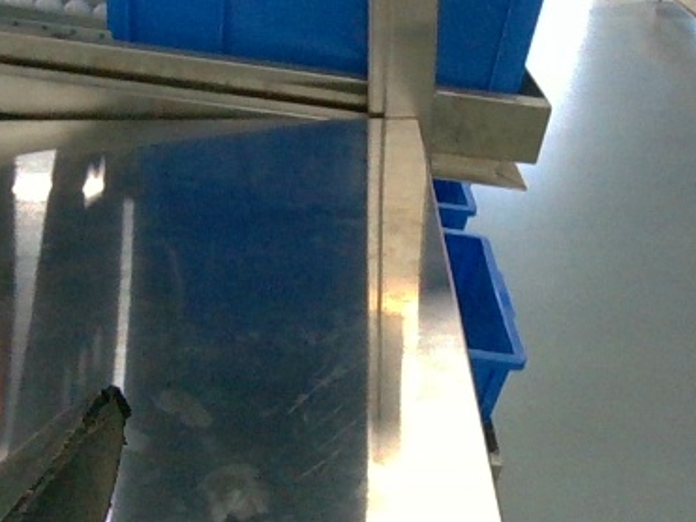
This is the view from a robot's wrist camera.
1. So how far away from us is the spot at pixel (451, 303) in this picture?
The depth is 48.7 centimeters.
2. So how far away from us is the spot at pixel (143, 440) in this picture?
The depth is 38.3 centimeters.
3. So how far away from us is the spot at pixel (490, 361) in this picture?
The depth is 107.1 centimeters.
